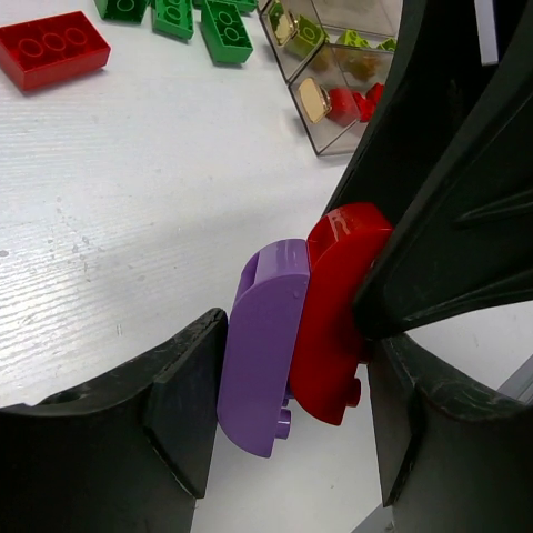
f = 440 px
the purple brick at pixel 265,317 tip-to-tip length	2.5 inches
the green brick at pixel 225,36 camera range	14.7 inches
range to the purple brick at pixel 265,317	4.7 inches
